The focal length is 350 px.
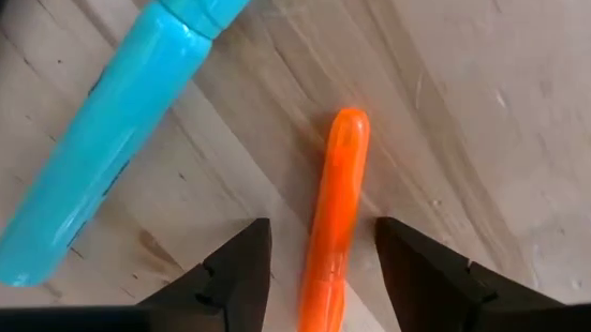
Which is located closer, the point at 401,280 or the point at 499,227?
the point at 401,280

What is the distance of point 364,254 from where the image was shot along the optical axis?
0.113m

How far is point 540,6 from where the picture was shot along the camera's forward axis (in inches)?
3.35

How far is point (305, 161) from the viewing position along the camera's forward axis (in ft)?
0.335

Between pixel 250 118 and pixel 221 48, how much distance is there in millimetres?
20

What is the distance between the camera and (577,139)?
0.097m

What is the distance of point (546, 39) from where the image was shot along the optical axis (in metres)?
0.088

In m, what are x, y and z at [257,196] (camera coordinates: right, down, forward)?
(-0.011, 0.009, 0.107)

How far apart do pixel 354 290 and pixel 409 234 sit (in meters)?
0.039

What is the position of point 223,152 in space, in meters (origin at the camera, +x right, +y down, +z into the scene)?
(-0.021, -0.004, 0.102)

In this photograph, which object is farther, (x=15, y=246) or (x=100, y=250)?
(x=100, y=250)

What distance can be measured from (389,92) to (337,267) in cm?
5.4

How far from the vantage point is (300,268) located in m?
0.116

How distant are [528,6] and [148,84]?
0.093 meters

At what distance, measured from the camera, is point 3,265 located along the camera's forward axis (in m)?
0.097

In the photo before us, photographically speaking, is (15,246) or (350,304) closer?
(15,246)

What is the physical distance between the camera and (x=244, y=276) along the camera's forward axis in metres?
0.070

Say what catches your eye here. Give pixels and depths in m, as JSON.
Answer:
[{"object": "orange marker", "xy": [335, 227], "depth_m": 0.101}]
